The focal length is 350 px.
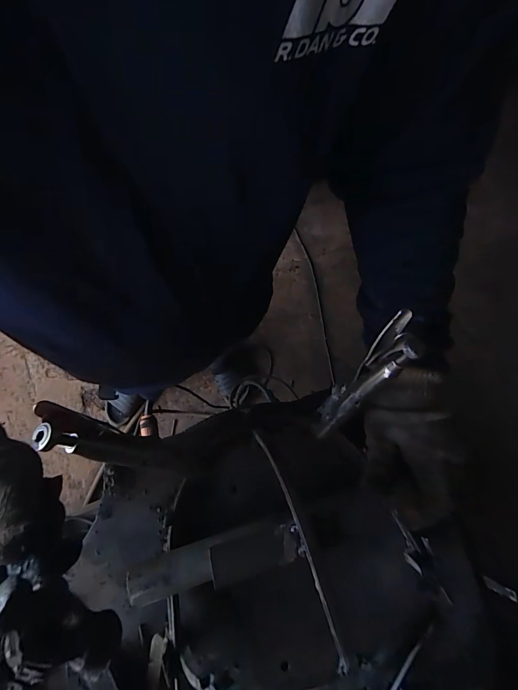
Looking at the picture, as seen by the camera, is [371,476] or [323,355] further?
[323,355]

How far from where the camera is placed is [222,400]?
120.8cm

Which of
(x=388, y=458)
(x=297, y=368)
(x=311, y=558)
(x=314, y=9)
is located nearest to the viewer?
(x=314, y=9)

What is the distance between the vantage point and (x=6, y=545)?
0.196 meters

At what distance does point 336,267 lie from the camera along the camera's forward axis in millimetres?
1353

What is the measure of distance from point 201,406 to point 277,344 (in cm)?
35.1

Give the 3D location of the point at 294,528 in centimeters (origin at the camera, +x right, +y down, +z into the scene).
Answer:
(2.7, 14.3, 28.4)

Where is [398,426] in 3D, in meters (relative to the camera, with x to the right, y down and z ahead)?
(0.134, 0.078, 0.356)

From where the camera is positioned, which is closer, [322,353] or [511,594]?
[511,594]

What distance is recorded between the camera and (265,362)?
1.274 m

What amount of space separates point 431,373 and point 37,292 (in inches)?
13.30

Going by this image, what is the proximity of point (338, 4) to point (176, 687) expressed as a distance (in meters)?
0.461

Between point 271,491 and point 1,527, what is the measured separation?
0.240m

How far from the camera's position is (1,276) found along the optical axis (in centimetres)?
17.7

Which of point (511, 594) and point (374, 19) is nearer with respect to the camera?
point (374, 19)

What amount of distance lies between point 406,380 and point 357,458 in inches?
3.80

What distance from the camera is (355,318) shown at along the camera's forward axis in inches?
51.15

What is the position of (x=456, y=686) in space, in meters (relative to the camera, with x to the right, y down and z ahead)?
(0.197, 0.343, 0.386)

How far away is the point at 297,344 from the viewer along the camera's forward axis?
1300 mm

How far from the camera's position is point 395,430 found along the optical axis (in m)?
0.357

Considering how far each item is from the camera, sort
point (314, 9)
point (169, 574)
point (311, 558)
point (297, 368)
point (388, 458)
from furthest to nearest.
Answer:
point (297, 368) → point (388, 458) → point (169, 574) → point (311, 558) → point (314, 9)

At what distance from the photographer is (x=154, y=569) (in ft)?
1.011

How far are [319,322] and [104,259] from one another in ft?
3.841
